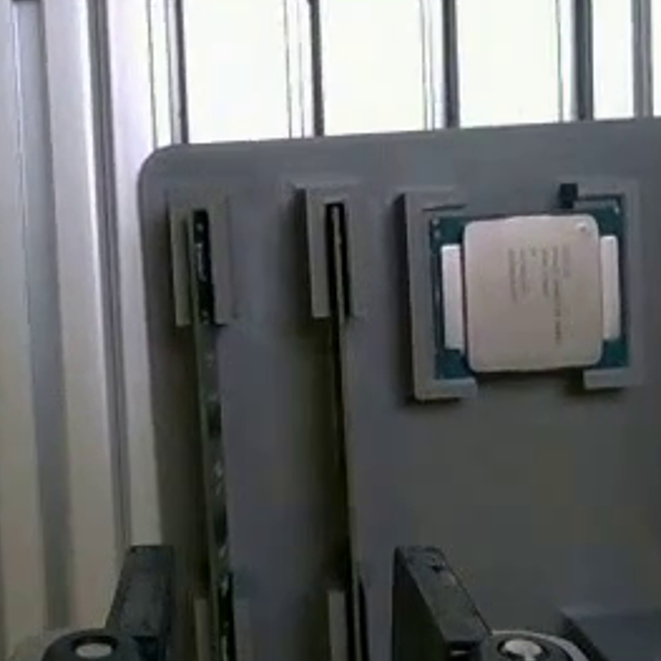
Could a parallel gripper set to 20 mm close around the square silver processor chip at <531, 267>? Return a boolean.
false
